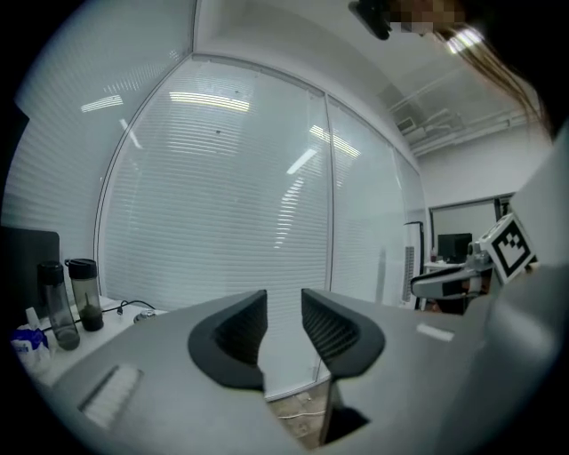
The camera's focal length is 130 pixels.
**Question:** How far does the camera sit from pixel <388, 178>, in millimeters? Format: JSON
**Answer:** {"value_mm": 1178}

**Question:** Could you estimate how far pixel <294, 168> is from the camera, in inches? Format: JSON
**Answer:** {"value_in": 26.5}

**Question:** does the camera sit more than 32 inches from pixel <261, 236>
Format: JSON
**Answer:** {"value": false}

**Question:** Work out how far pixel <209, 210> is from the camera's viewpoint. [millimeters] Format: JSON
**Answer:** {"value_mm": 501}

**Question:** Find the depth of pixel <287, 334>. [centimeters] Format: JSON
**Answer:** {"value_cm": 58.0}

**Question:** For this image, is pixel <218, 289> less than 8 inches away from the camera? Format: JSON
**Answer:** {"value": false}

